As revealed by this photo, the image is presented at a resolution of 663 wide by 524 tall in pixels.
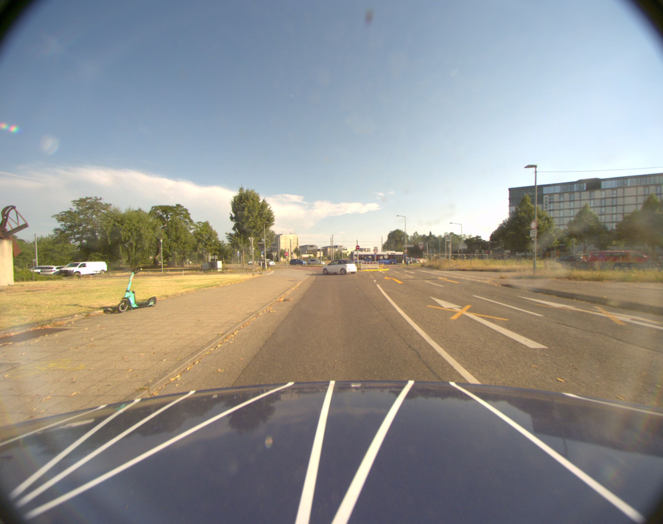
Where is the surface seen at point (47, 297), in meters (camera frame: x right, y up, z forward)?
(-11.29, -1.30, 9.23)

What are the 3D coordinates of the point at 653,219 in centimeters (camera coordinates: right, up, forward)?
(5910, 829, 4292)

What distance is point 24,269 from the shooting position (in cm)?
1907

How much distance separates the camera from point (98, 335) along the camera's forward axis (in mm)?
5002

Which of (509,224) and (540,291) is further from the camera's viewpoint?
(509,224)

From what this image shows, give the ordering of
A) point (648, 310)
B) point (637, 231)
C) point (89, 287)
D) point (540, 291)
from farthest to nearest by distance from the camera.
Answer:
point (637, 231) > point (89, 287) > point (540, 291) > point (648, 310)

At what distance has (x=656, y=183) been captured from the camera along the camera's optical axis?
79.5 meters

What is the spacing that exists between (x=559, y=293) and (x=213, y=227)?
6318cm

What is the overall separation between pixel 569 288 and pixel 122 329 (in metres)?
15.7

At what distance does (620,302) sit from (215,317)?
11892 mm

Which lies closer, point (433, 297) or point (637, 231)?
point (433, 297)

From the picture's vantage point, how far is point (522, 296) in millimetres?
9006

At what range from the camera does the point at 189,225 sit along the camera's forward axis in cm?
5481

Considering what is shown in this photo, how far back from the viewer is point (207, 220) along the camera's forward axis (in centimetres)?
5780

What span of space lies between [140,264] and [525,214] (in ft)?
246

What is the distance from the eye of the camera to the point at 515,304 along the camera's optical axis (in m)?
7.40

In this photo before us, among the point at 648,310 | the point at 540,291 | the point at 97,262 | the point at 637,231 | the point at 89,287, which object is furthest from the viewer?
the point at 637,231

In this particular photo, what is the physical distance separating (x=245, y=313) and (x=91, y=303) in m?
5.59

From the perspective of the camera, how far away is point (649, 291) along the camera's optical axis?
925cm

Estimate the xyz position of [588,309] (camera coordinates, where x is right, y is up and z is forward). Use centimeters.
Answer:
(730, -129, 663)

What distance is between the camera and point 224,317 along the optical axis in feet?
22.1

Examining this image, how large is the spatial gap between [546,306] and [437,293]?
11.4ft

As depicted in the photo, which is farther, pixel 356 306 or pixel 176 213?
pixel 176 213
